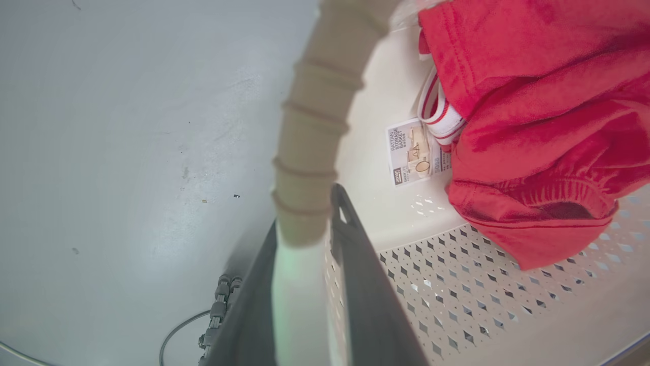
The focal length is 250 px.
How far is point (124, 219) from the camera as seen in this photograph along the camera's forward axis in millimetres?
398

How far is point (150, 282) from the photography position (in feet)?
1.42

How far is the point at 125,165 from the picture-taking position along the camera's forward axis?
0.38m

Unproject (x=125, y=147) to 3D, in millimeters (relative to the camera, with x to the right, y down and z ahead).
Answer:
(-304, -43, 372)

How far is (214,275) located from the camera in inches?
17.57

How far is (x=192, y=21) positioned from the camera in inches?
13.79

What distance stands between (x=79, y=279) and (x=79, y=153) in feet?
0.74

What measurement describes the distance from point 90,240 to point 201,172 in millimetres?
225

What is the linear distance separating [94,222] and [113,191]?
0.220 ft

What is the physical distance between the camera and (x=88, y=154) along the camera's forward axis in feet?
1.20

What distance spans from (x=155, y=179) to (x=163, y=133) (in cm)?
7.6

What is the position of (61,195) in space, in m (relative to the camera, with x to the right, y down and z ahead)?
(-0.417, 0.031, 0.374)

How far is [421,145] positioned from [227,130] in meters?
0.30

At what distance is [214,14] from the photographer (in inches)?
13.86

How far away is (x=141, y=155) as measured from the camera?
37.8 centimetres

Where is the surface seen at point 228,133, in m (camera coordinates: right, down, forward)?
(-0.149, -0.065, 0.388)

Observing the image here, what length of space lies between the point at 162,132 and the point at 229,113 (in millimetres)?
105

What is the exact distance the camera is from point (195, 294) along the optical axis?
0.45 meters
